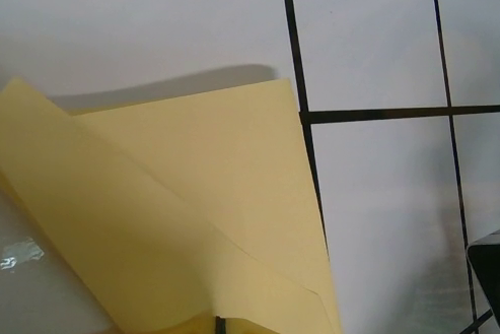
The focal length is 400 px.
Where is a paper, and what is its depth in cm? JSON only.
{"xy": [177, 201], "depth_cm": 8.9}
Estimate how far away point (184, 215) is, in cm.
9.0
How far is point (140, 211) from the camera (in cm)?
8.4
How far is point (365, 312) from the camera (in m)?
0.14
